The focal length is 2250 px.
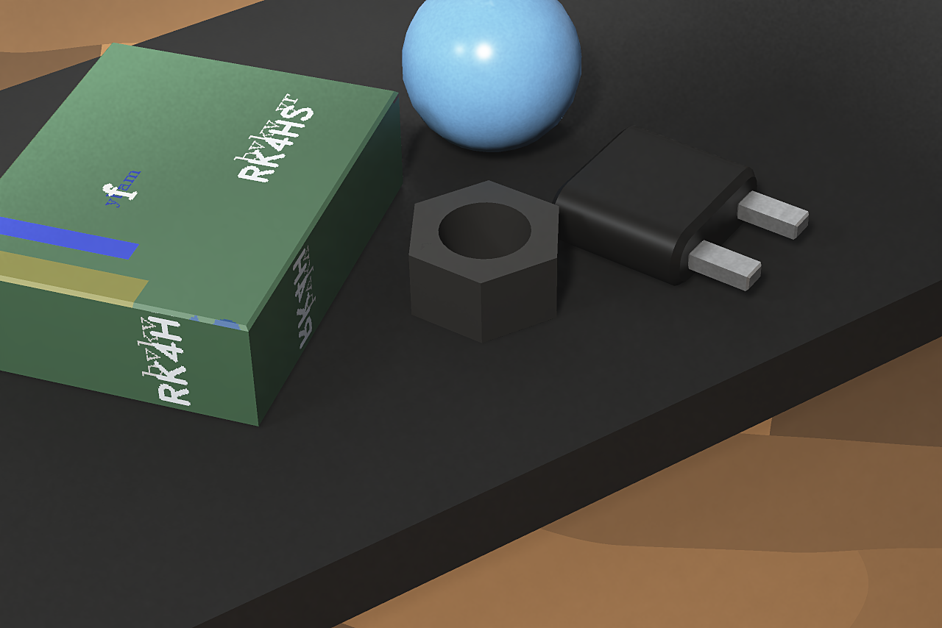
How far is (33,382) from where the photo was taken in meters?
0.481

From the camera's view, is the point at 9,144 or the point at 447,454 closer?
the point at 447,454

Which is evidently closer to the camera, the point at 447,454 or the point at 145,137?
the point at 447,454

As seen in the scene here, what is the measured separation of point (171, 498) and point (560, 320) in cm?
9.7

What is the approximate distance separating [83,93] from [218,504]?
11.7 centimetres

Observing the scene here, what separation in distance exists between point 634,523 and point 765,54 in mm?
157

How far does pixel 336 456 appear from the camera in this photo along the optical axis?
462 millimetres

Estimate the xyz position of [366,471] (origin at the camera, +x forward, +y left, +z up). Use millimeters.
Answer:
(458, 21, -32)

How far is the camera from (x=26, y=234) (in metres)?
0.476

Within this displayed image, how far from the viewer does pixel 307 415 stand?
472 mm

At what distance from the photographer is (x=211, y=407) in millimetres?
469

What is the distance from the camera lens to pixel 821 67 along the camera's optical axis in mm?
569

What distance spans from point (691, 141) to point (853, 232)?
50mm

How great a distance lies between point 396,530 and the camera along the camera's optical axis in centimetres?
44.5

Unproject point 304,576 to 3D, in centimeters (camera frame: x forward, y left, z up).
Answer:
(43.6, 3.2, -5.1)

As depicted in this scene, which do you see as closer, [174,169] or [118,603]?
[118,603]

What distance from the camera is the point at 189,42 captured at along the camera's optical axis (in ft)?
1.914
